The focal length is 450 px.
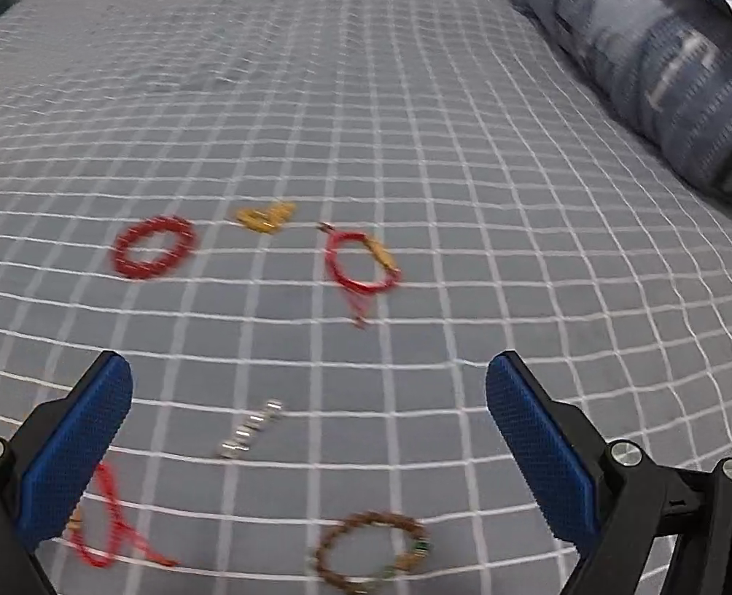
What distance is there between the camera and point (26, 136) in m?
0.469

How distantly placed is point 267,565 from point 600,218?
0.439 metres

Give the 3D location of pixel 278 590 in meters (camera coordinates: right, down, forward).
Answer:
(-0.041, 0.163, 0.206)

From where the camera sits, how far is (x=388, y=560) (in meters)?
0.225

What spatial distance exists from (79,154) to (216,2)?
597 millimetres

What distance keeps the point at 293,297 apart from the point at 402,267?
0.093m

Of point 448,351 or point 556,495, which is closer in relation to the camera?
point 556,495

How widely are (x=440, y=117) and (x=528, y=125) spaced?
0.438 ft

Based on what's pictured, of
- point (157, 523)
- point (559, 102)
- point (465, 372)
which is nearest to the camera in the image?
point (157, 523)

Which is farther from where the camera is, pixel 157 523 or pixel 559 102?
pixel 559 102

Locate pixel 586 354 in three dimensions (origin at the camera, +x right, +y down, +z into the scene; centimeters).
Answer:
(17.6, 5.0, 32.7)

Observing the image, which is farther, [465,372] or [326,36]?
[326,36]

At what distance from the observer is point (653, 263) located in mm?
388

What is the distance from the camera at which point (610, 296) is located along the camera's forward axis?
362mm

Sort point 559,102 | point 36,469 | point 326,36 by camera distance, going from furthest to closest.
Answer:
1. point 326,36
2. point 559,102
3. point 36,469

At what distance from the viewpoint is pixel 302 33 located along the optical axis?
73.0 cm

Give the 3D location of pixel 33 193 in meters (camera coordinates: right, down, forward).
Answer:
(-0.365, -0.104, 0.387)

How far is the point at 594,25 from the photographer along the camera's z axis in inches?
23.42

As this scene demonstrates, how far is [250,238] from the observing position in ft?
1.237

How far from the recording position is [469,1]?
0.860m

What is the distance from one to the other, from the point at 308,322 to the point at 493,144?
35.3 centimetres

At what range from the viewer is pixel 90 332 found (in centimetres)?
29.4

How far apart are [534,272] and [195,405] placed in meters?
0.293
